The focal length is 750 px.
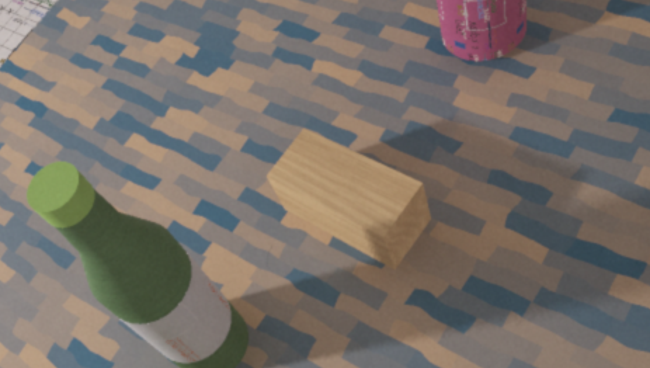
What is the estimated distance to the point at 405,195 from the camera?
1.723 ft

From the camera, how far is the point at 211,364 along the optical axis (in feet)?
1.702

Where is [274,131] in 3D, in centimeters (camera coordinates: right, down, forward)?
(-4.4, -4.5, 64.8)

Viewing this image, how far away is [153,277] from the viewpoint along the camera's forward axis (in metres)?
0.422

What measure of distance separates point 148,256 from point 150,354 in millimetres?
174

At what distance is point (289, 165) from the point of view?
0.561 meters

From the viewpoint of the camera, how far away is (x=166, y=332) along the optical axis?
18.14 inches

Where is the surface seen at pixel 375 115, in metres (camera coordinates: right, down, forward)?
(0.041, -0.056, 0.631)

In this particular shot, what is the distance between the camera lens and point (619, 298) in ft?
1.676

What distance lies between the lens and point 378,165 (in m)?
0.543

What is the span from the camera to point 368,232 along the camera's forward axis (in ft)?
1.714

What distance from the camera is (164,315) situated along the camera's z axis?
445mm

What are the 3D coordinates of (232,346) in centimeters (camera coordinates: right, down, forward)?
(-6.6, 11.5, 52.5)
